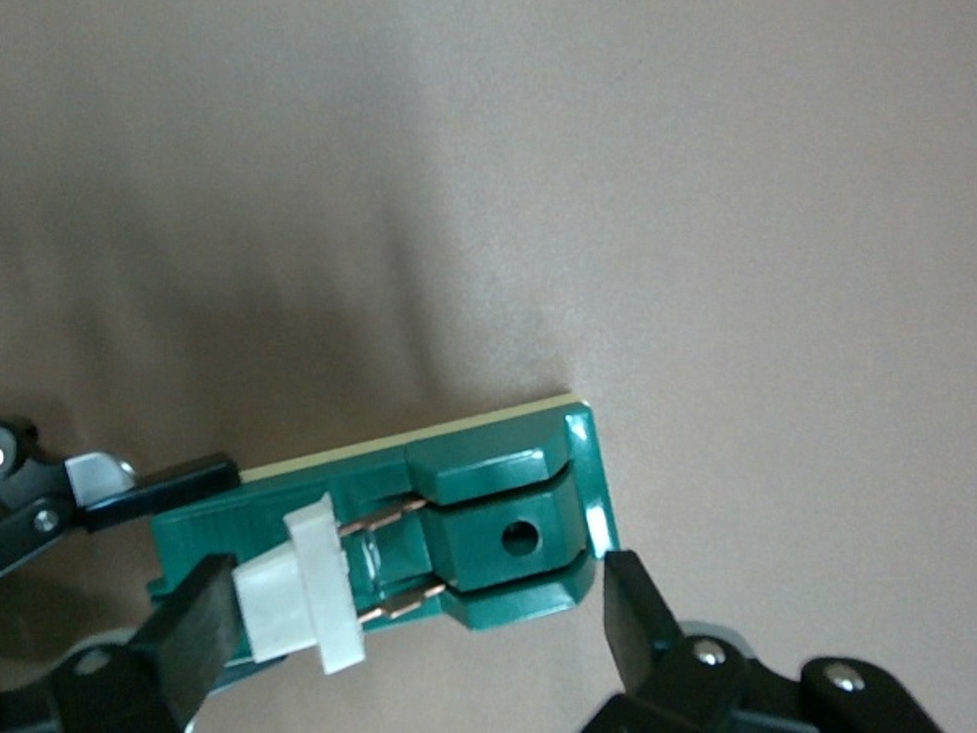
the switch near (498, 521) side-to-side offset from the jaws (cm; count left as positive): -1.9
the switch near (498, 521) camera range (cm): 14.9
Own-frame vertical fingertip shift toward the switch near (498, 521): up
